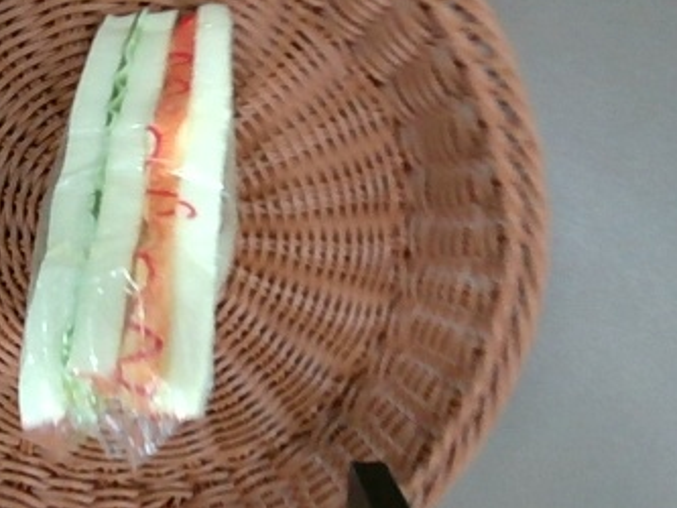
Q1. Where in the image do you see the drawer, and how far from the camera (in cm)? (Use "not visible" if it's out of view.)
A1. not visible

Q2. In this picture, how far from the camera is the sandwich near (137, 224) in cm? Just the number. (Use "not visible" if it's out of view.)
A2. 21.8

